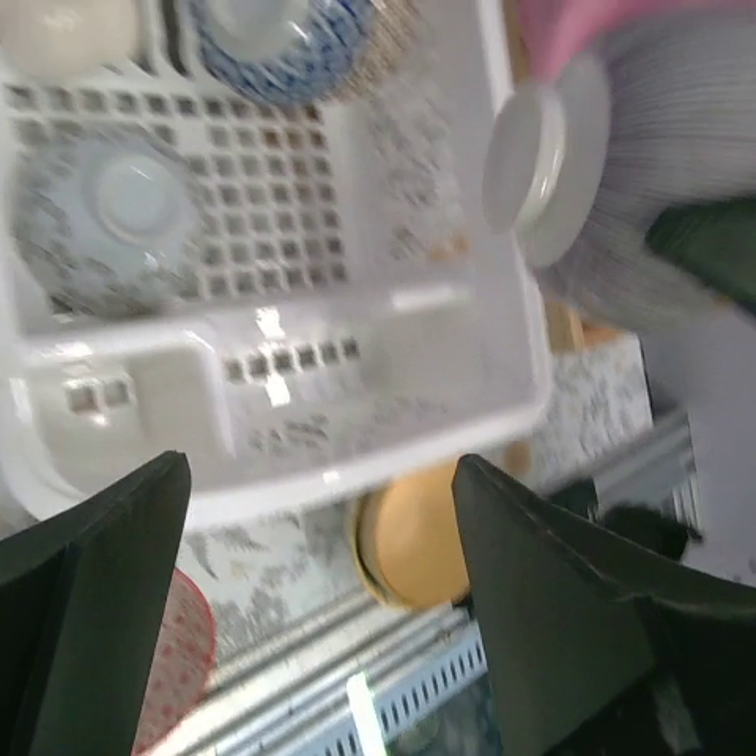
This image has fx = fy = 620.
Question: Depth of the red-patterned bowl seen at (x=185, y=649) from the viewer (centimetres)?
Answer: 34.9 cm

Question: Determine whether the dish rack seen at (x=353, y=339) is within 20 cm of the end-effector fingertips.
Answer: no

Question: Along the approach axis only, how far from the fingertips to the blue-white bowl seen at (x=279, y=51) (centimetres)?
Answer: 29.0 cm

Question: Estimate how far the red-patterned bowl seen at (x=185, y=649) sits to the left or right of the gripper tips. In centimetres, please.
Answer: 8.2 cm left

Question: Q: lateral offset of the blue-white bowl seen at (x=279, y=51) from the end effector's fingertips. In centimetres, please.
Answer: 2.7 cm left

